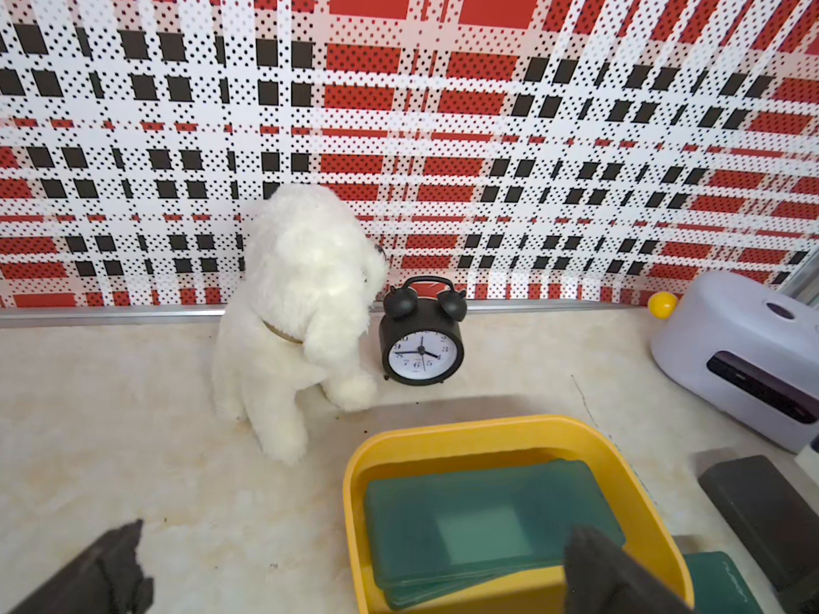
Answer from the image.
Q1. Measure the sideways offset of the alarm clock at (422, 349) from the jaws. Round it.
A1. Right 8cm

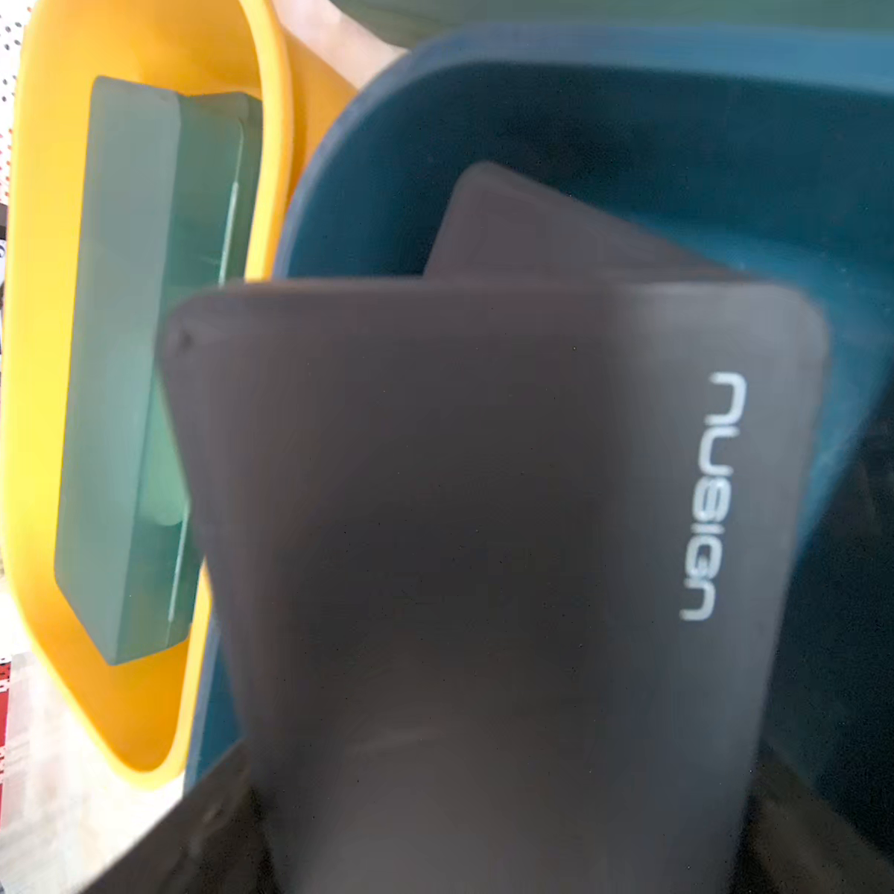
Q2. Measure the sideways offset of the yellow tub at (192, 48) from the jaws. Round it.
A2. Left 11cm

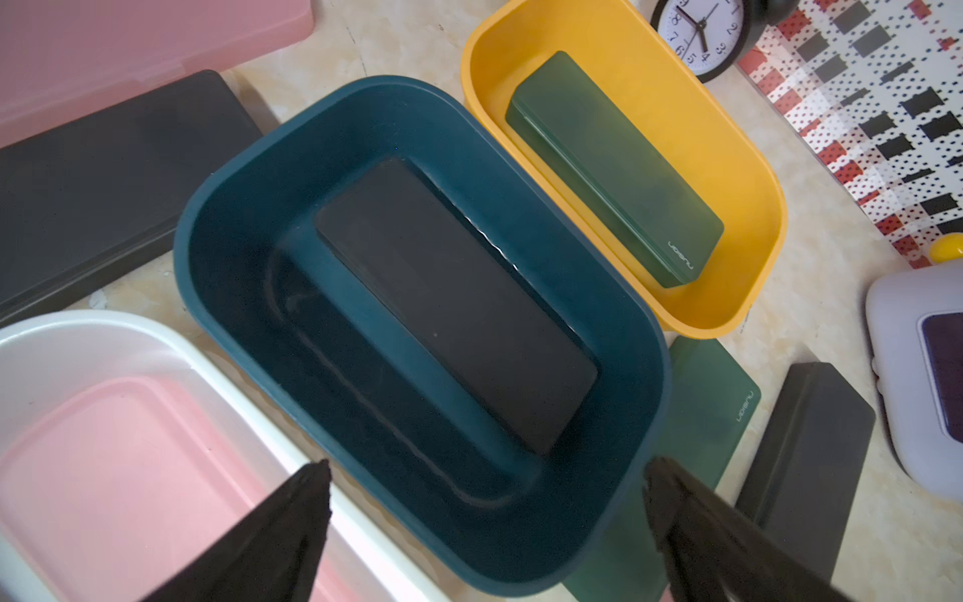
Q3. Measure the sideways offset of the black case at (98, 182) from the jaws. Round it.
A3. Left 20cm

